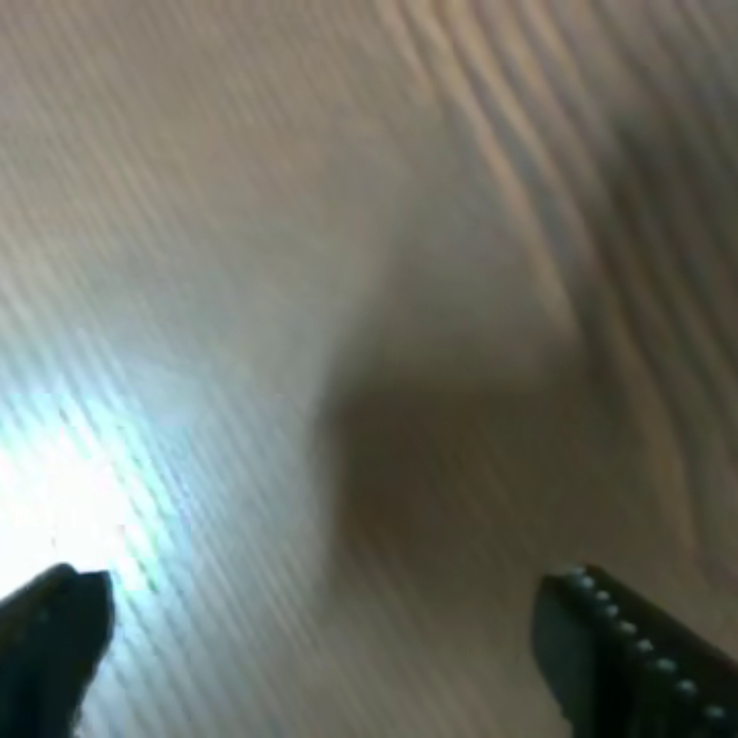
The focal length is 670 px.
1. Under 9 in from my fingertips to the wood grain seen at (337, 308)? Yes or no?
Yes.
